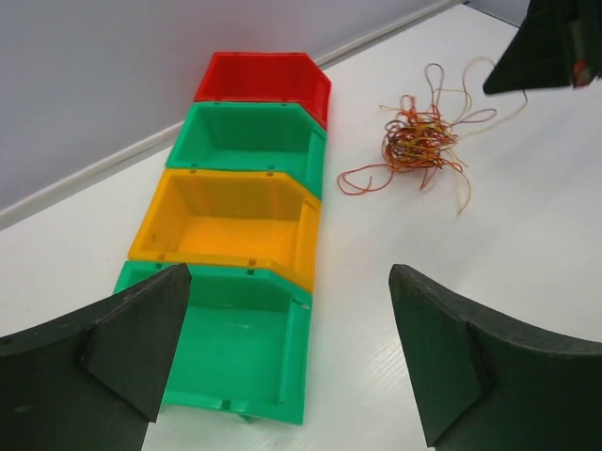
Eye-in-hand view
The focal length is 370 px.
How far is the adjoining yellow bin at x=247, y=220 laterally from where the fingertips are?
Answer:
left 6.3 cm
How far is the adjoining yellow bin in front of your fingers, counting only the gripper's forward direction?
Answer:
22.0 cm
